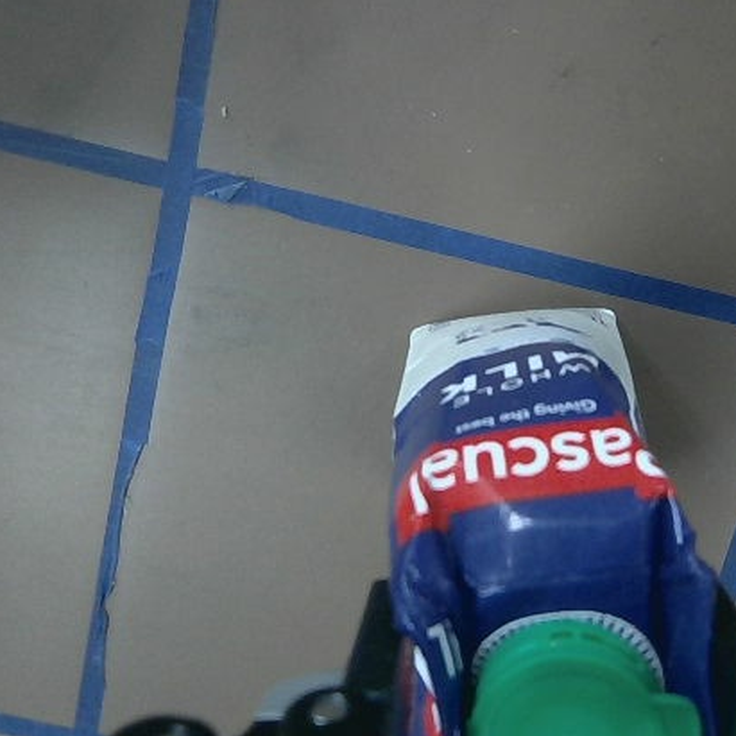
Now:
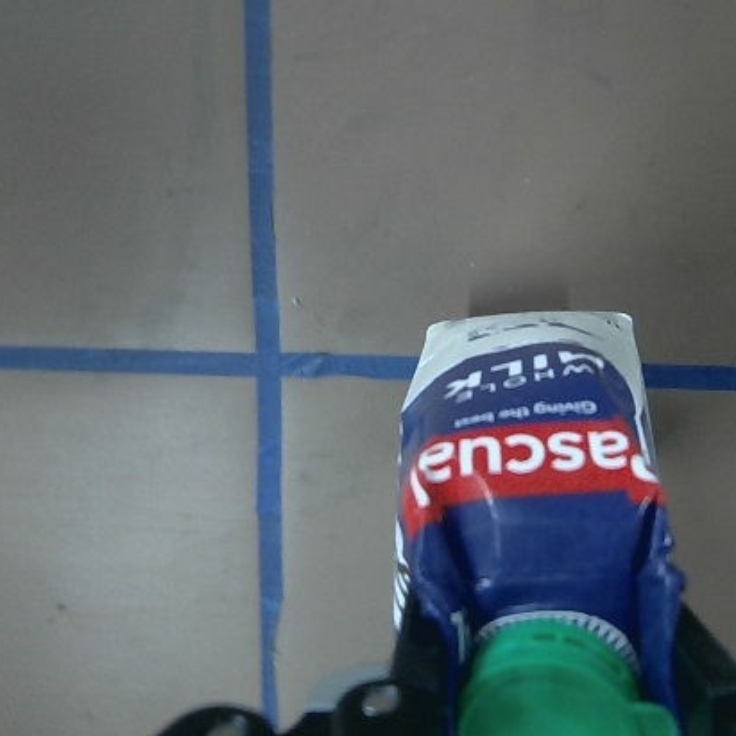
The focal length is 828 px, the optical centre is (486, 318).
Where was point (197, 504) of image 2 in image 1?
[68, 320]
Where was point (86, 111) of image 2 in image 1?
out of view
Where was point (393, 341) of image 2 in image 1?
[327, 180]
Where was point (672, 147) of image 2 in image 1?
[680, 29]
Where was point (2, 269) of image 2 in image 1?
out of view
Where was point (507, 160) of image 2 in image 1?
[497, 1]
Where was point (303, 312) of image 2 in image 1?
[231, 125]
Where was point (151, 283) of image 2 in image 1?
[58, 53]
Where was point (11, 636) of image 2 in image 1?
out of view
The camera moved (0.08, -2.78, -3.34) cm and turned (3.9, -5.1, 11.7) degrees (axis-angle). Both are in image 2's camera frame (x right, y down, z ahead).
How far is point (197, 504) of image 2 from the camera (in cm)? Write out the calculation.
Same point in image 1: (68, 320)
Lens distortion: small
With the camera's turn undone = (68, 320) rotated by (-3.9, 5.1, -11.7) degrees = (168, 450)
Disparity in y = 450 − 504 = -54 px
Pixels from centre = 450 − 318 = 132 px
Depth = (focal length × move down − pixels from centre × move ahead) / disparity = (828 × (-2.78) − 132 × (-3.34)) / (-54) = (-2301.84 − (-440.88)) / (-54) = -1860.96 / (-54) = 34.5 cm
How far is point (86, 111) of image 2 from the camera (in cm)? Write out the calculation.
Same point in image 1: out of view, so can't triangulate
Estimated depth ≈ 32.2 cm
